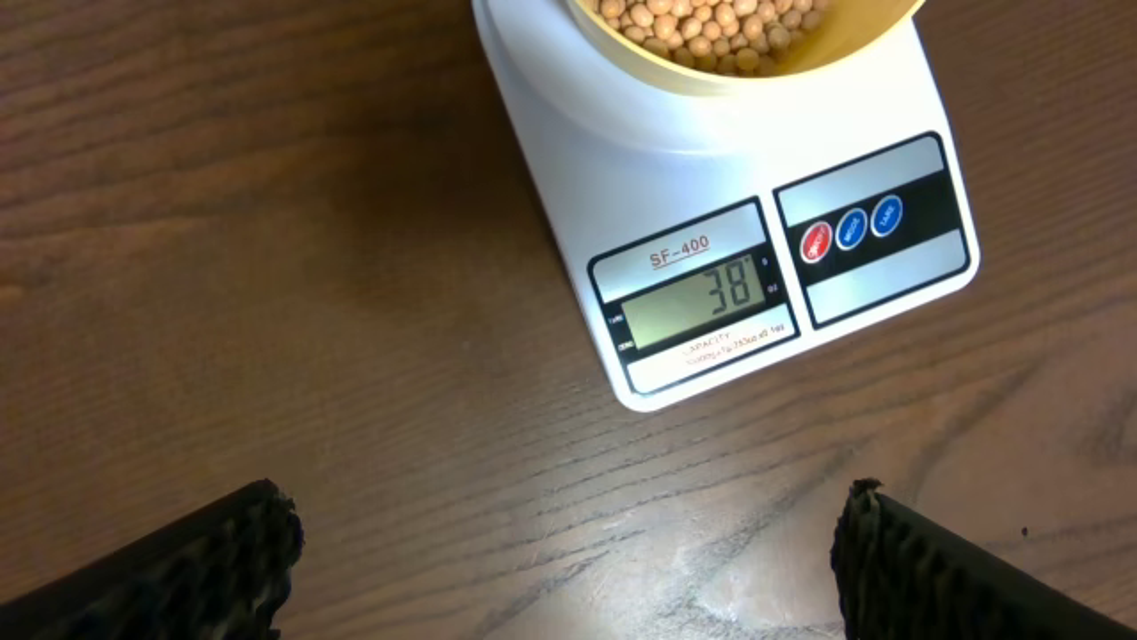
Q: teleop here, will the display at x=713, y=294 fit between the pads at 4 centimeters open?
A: Yes.
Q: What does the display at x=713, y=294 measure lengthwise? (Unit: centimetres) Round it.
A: Around 5 centimeters.
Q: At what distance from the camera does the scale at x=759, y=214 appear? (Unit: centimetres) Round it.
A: Around 21 centimeters.
